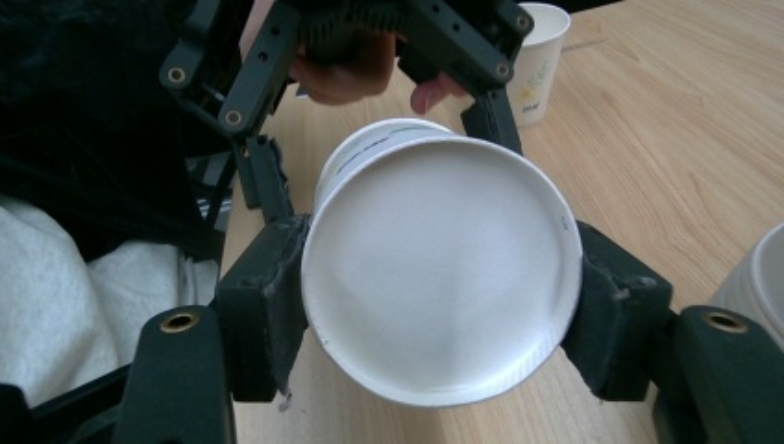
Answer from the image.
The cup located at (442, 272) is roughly 5.6 cm across.
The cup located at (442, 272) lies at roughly 8.2 cm from the camera.
